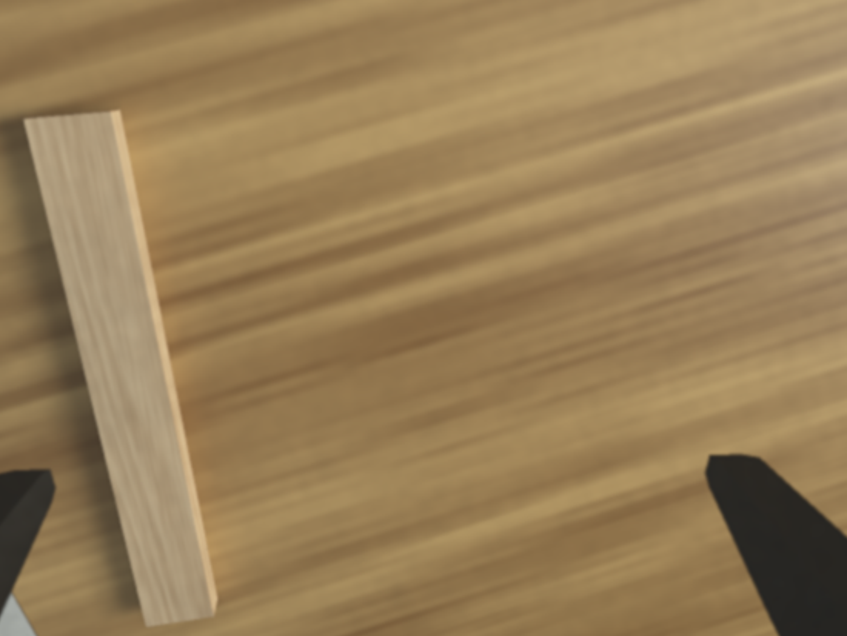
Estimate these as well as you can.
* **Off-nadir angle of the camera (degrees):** 22
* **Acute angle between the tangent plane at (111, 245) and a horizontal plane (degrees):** 0
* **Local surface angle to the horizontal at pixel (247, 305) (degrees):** 0
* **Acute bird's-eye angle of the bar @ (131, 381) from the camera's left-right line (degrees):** 86
